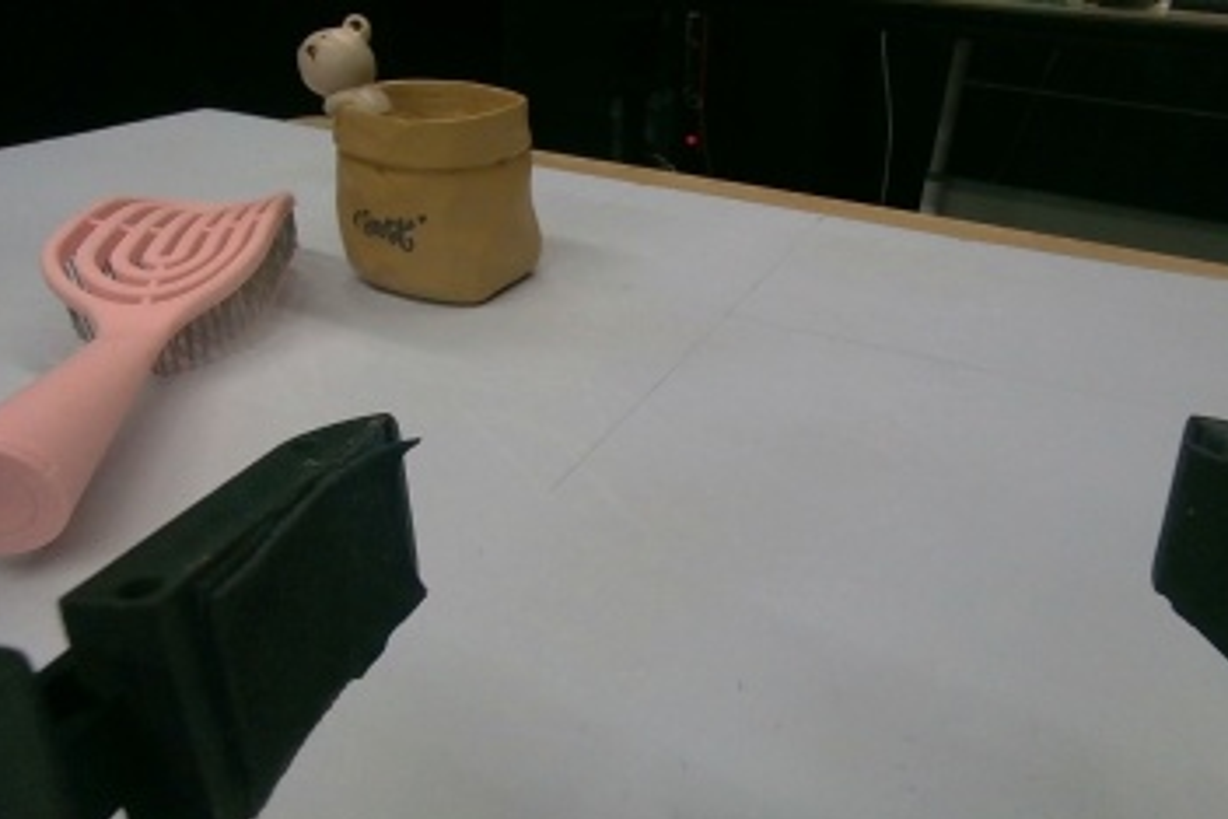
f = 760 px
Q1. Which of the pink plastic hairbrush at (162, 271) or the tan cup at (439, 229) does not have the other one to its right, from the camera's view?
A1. the tan cup

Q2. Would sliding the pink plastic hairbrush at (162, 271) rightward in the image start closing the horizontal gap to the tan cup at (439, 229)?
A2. yes

